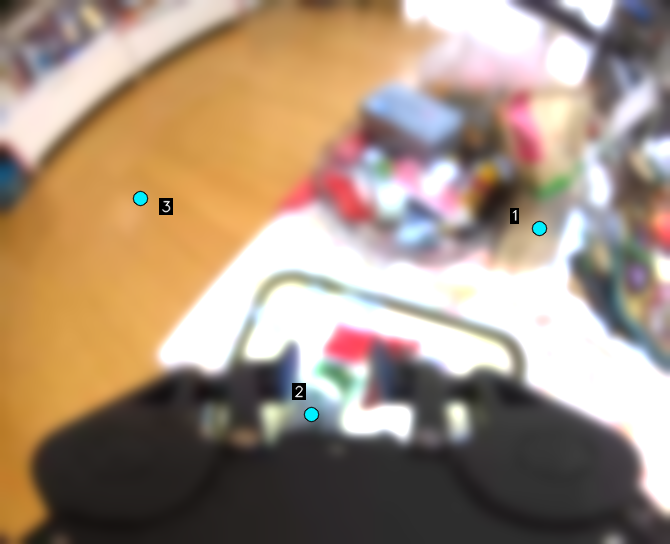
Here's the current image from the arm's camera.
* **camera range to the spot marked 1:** 30.0 cm.
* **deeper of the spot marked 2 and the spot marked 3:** The spot marked 3.
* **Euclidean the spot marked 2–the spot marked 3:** 85.2 cm.
